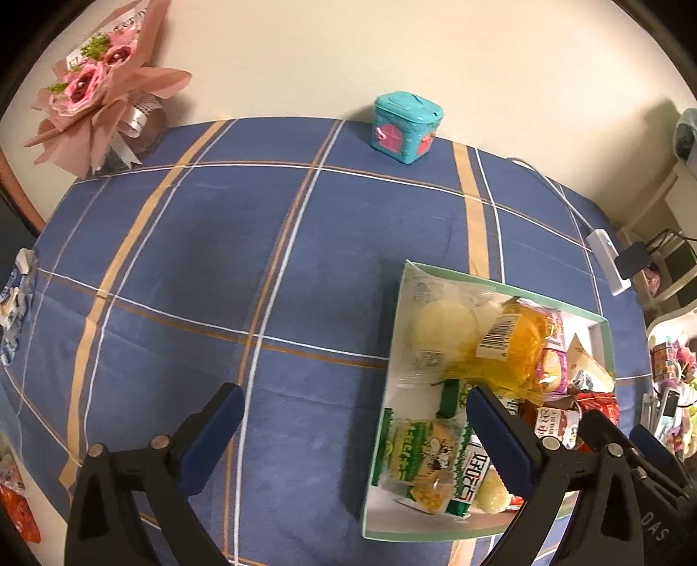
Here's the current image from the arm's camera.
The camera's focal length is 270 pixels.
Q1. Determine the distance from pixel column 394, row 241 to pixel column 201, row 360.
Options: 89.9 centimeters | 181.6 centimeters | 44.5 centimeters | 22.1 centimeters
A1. 22.1 centimeters

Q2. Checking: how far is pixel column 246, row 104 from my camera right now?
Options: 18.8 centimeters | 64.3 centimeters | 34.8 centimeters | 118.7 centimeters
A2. 34.8 centimeters

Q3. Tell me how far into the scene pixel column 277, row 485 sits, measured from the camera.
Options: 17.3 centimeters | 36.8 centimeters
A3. 17.3 centimeters

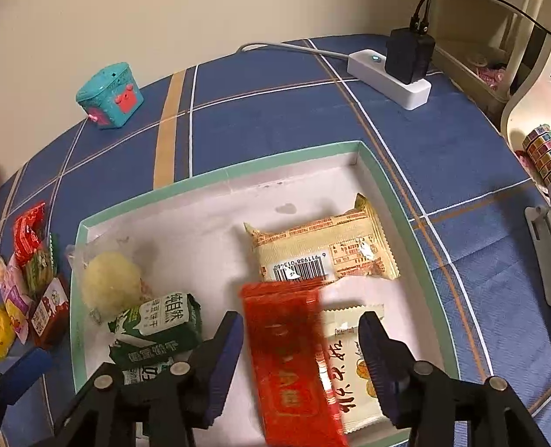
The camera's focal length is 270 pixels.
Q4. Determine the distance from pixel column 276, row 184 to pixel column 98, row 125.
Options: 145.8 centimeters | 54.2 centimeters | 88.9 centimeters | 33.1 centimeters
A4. 33.1 centimeters

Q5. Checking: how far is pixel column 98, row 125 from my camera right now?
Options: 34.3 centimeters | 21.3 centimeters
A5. 34.3 centimeters

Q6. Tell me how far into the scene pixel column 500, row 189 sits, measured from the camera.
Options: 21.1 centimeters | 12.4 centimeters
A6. 21.1 centimeters

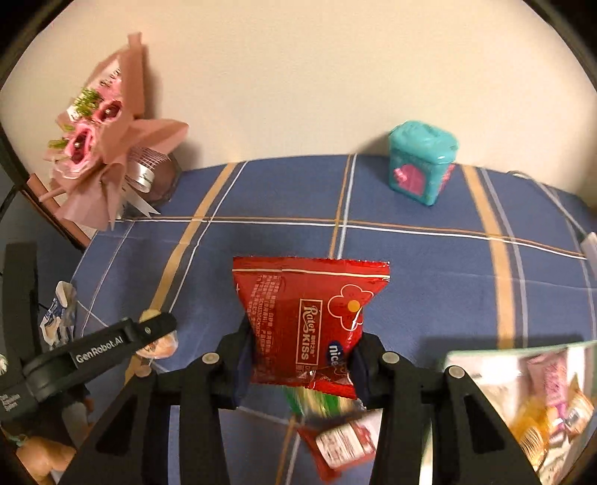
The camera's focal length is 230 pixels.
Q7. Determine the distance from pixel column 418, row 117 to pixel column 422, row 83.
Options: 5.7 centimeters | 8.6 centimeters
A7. 5.7 centimeters

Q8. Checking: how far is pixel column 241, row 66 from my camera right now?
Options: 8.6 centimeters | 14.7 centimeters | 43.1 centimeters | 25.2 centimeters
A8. 25.2 centimeters

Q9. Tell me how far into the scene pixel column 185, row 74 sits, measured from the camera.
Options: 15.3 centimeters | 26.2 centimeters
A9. 26.2 centimeters

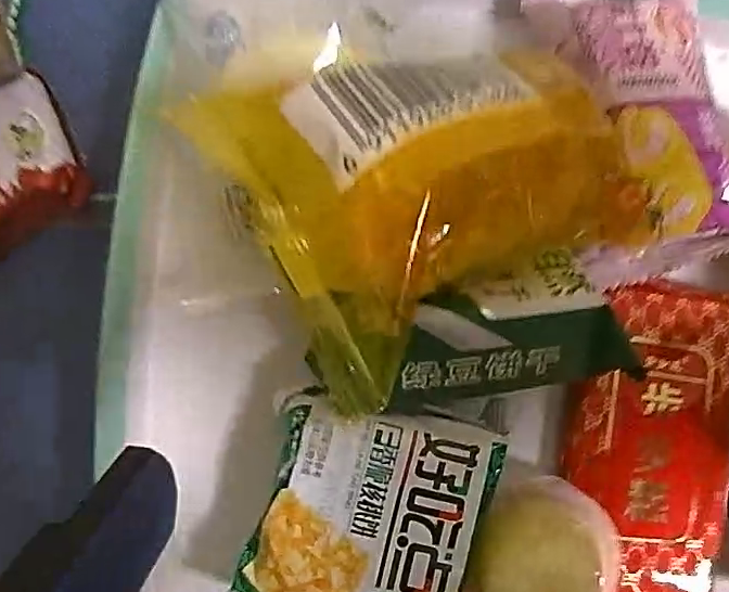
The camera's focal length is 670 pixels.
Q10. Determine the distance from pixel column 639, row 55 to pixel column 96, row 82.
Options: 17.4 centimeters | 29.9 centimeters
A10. 17.4 centimeters

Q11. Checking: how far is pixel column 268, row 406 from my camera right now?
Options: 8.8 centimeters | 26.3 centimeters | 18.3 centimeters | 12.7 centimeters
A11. 18.3 centimeters

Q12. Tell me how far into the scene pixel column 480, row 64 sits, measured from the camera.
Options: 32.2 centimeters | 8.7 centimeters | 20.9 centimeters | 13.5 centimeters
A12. 13.5 centimeters

